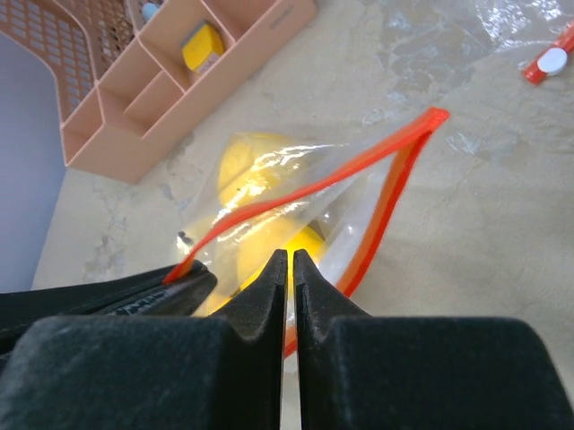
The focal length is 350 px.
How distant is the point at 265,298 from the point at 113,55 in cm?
49.8

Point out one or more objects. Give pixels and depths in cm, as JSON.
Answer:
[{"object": "small yellow packet", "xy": [199, 47], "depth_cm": 37.4}]

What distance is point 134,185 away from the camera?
48.4 cm

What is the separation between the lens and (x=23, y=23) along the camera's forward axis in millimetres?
477

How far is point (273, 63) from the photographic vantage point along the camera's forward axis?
1.251ft

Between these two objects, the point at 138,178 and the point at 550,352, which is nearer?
the point at 550,352

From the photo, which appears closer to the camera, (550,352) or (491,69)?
(550,352)

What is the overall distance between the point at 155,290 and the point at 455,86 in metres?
0.26

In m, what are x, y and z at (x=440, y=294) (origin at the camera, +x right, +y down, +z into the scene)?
(0.107, 0.054, 0.253)

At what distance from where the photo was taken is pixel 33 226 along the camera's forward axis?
0.61 meters

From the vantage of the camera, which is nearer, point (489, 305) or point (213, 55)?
point (489, 305)

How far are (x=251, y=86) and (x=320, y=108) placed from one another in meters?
0.10

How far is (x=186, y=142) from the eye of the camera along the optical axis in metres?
0.44

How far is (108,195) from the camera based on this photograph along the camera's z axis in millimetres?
514

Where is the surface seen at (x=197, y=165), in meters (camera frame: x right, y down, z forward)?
(-0.113, -0.065, 0.419)

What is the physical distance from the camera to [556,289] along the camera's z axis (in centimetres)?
21.7

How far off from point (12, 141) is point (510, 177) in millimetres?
687

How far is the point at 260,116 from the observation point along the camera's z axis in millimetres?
379
